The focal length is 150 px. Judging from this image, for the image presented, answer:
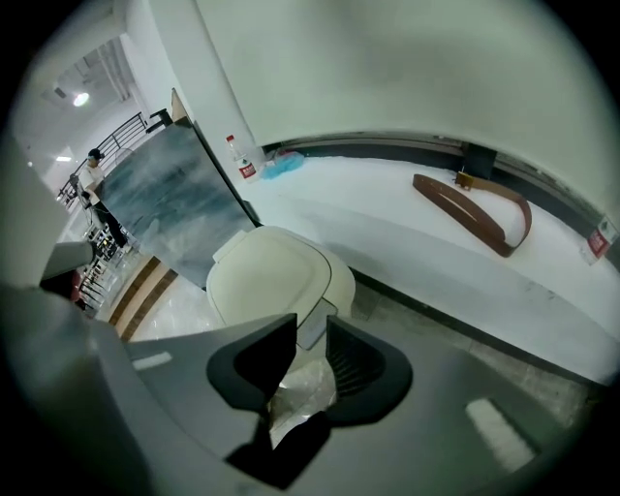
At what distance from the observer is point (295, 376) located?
16.02 inches

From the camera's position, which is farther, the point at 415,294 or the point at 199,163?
the point at 199,163

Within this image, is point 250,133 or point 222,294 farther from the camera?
point 250,133

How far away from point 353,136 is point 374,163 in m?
0.172

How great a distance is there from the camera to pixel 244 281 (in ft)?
0.768

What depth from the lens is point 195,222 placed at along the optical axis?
589 mm

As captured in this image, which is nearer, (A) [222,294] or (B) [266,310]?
(B) [266,310]

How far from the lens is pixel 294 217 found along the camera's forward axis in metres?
0.511

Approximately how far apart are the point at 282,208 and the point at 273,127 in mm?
355

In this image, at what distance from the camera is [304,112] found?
37.8 centimetres

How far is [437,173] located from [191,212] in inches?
37.02

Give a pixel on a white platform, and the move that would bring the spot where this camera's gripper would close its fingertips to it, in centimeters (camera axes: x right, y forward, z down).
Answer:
(407, 241), offset (19.8, 16.1, -6.2)

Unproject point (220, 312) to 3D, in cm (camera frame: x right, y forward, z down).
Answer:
(-15.4, 20.9, 11.0)

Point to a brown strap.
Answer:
[476,208]

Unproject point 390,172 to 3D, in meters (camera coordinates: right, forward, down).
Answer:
(0.219, 0.361, -0.206)

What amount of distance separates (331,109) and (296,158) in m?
0.281

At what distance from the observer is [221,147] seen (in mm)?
549

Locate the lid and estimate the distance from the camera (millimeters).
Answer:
[271, 277], 222 millimeters

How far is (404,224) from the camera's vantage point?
24.8 centimetres

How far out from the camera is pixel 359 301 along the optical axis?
52.0 centimetres
